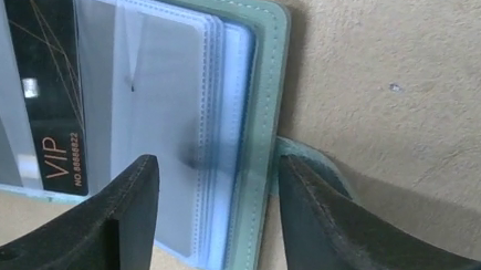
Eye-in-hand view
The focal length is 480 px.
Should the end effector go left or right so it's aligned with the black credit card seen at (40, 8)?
left

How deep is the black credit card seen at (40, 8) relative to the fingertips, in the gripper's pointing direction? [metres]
0.051

